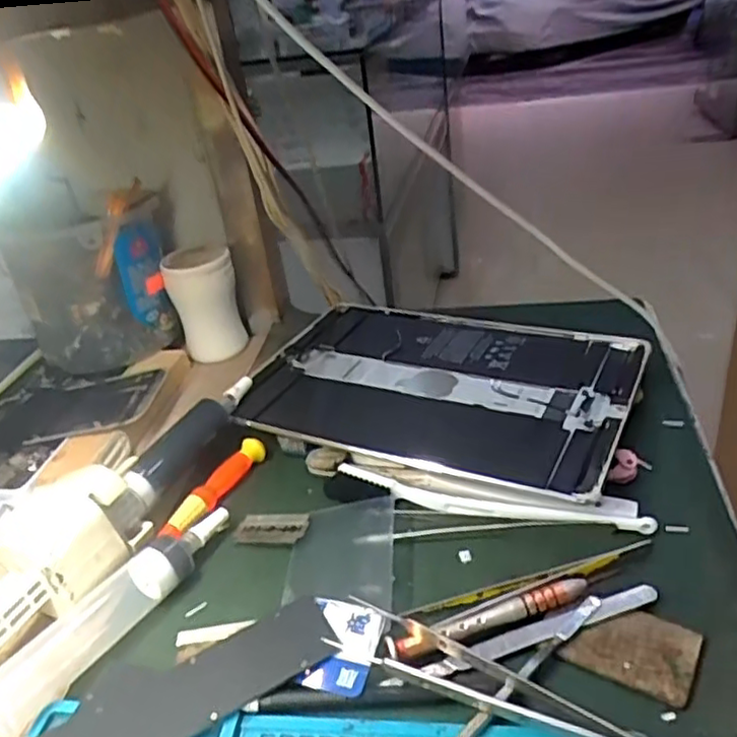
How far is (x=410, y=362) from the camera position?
46.8 centimetres

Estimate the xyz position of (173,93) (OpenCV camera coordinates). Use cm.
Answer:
(-14.6, -20.5, 50.3)

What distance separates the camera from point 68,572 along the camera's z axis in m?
0.319

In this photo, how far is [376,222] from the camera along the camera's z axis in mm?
1184

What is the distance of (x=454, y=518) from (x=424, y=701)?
102mm

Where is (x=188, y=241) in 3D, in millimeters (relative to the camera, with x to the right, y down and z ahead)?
(-156, -110, 583)

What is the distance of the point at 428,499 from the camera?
14.35 inches

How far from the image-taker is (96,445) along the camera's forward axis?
433mm

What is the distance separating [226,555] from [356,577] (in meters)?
0.073

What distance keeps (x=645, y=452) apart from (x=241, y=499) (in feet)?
0.767

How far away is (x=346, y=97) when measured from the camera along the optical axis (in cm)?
112.4

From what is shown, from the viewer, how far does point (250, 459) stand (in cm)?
41.1

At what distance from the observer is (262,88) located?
1163mm

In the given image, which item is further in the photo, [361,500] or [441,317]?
[441,317]

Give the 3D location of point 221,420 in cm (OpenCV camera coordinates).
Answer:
(-9.3, 3.3, 42.5)

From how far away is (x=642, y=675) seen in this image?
26.7 centimetres

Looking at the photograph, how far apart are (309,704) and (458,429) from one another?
196 millimetres

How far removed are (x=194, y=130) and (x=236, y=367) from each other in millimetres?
188

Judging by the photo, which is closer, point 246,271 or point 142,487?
point 142,487

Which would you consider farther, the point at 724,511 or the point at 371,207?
the point at 371,207

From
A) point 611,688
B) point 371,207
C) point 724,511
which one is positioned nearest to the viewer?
point 611,688

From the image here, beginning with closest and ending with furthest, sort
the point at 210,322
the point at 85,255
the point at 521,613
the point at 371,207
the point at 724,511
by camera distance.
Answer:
the point at 521,613, the point at 724,511, the point at 85,255, the point at 210,322, the point at 371,207

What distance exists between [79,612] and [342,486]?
14.7cm
